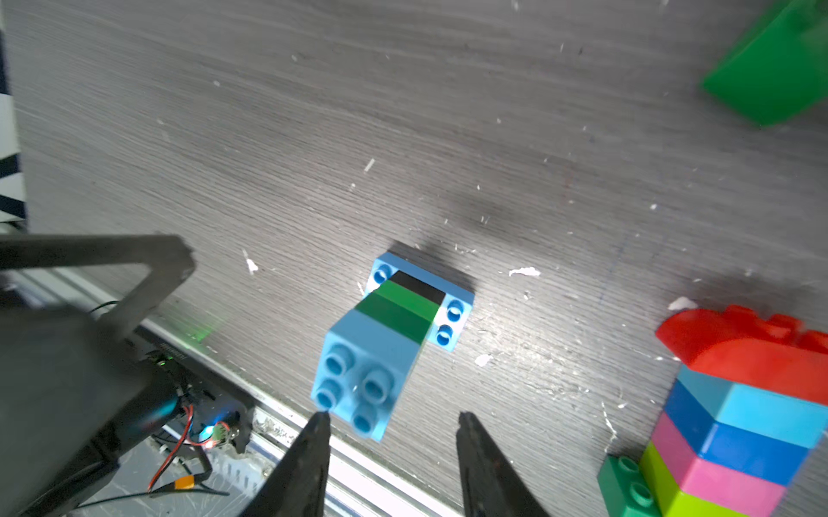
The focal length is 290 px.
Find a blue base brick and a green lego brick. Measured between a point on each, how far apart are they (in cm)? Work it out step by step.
Blue base brick: at (369, 358), depth ≈ 10.3 cm
Green lego brick: at (628, 498), depth ≈ 15.0 cm
Gap across the image ≈ 15.4 cm
Depth gap = 15.0 − 10.3 = 4.7 cm
Distance = √(gap across the image² + depth gap²) = √(15.4² + 4.7²) = 16.1 cm
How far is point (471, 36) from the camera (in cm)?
15.0
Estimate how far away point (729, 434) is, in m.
0.124
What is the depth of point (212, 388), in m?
0.271
